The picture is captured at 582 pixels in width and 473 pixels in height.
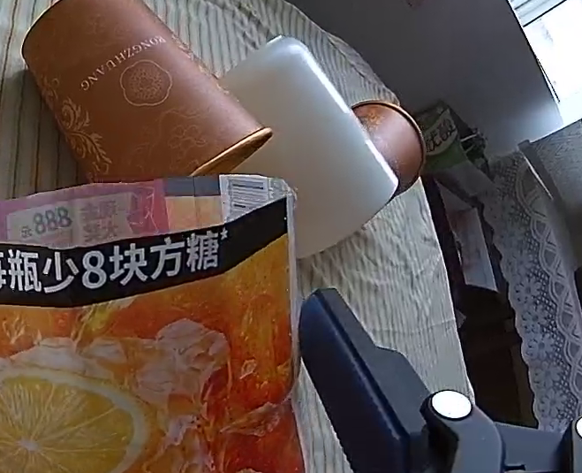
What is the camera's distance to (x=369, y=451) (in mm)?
88

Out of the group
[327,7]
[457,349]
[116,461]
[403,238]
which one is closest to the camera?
[116,461]

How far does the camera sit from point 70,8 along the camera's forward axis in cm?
16.7

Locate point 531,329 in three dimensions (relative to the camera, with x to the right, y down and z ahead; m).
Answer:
(0.555, 0.220, 1.143)

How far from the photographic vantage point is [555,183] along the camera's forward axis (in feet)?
4.509

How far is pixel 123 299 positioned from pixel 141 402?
18 millimetres

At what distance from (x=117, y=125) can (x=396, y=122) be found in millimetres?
234

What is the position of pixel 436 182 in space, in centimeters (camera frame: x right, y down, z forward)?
(25.3, -8.3, 91.3)

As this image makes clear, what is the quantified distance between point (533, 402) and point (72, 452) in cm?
122.0

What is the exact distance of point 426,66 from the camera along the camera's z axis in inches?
31.12

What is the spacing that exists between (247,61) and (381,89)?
0.338 meters

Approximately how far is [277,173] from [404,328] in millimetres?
204

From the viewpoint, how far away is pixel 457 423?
0.271 ft

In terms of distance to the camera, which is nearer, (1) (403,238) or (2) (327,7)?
(1) (403,238)

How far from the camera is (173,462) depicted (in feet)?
0.294

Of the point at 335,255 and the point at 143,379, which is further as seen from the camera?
the point at 335,255

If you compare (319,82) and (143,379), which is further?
(319,82)

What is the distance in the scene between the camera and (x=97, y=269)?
0.277ft

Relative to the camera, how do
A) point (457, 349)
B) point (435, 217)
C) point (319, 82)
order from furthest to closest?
1. point (435, 217)
2. point (457, 349)
3. point (319, 82)

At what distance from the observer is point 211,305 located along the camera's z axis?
0.093 metres

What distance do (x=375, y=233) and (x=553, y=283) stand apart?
90.7 centimetres

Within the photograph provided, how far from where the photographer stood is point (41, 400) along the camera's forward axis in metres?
0.086

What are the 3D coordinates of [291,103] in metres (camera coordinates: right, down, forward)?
(0.001, -0.059, 0.242)
